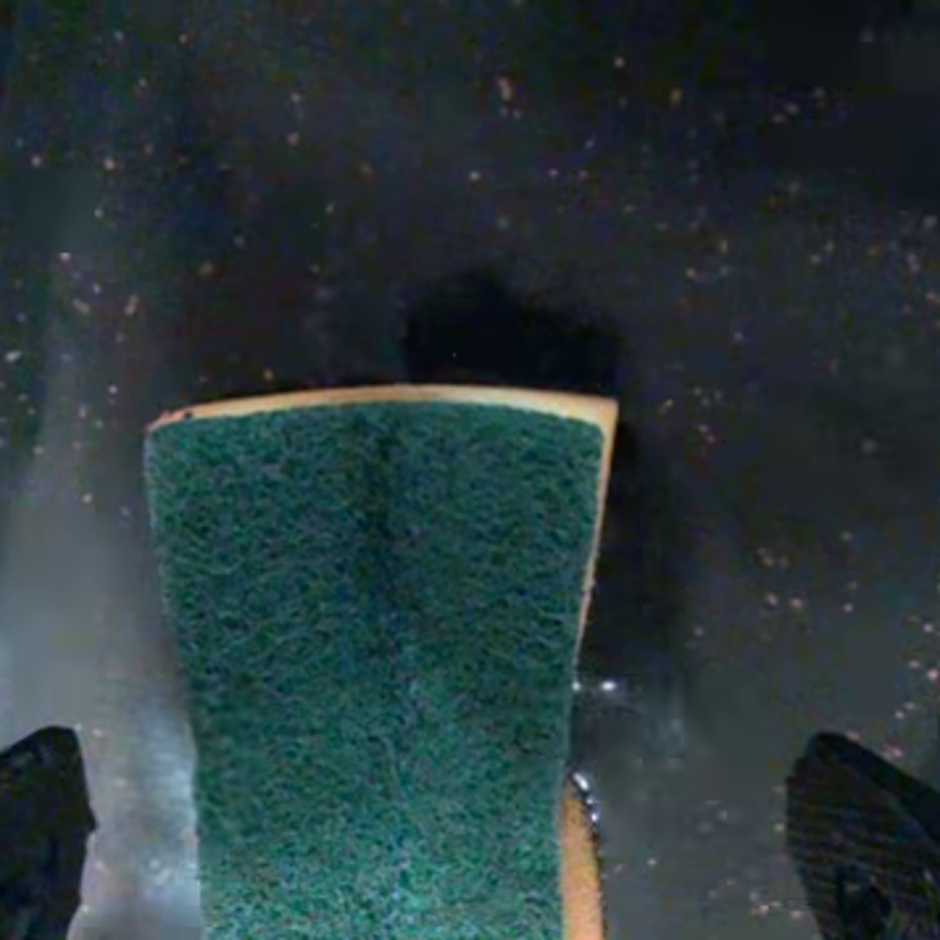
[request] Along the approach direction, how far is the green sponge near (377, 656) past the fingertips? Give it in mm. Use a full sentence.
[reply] Along the tool axis, the green sponge near (377, 656) sits beyond the tool tip by 15mm.
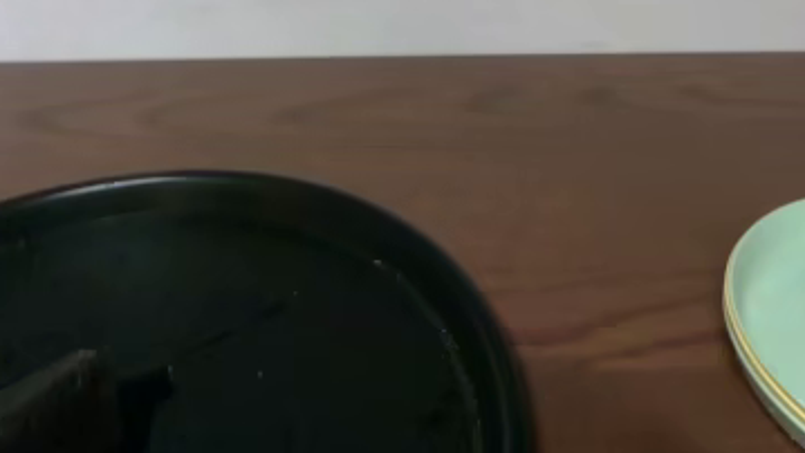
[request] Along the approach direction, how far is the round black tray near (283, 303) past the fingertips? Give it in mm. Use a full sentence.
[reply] Along the tool axis, the round black tray near (283, 303) sits beyond the tool tip by 227mm.
